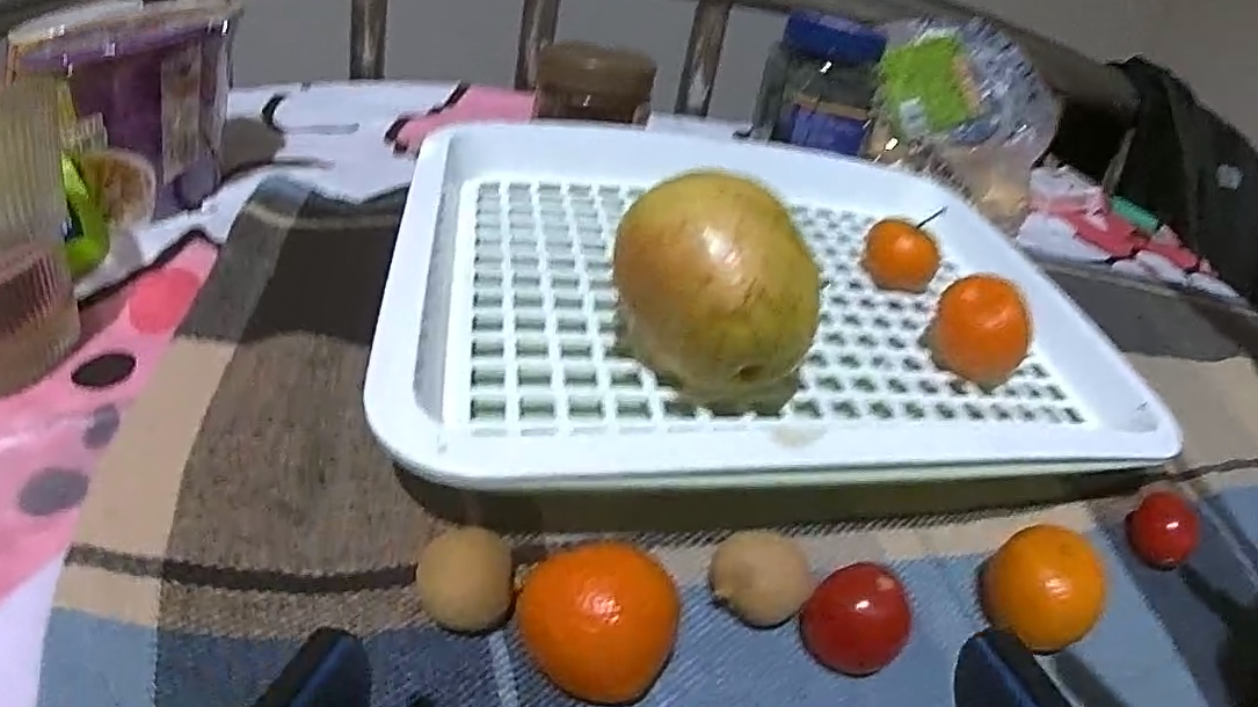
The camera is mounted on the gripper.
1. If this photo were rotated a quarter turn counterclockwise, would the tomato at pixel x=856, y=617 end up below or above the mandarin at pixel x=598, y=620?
above
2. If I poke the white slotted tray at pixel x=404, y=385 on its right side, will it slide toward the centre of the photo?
no
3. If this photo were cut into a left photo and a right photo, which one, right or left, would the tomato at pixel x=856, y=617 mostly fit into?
right
